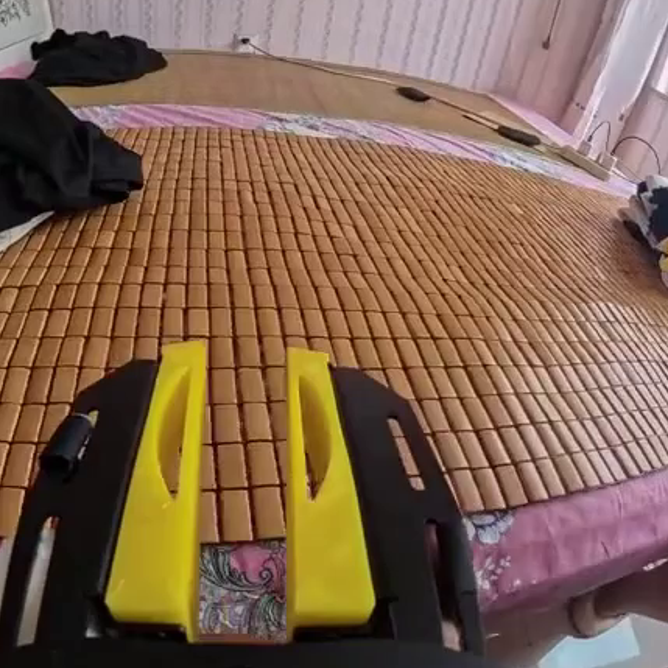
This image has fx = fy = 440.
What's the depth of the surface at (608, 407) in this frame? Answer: 52.8 cm
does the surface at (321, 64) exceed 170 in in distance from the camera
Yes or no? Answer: no
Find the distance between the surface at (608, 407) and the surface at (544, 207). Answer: 63.1 cm
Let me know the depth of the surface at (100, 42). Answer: 128.0 cm
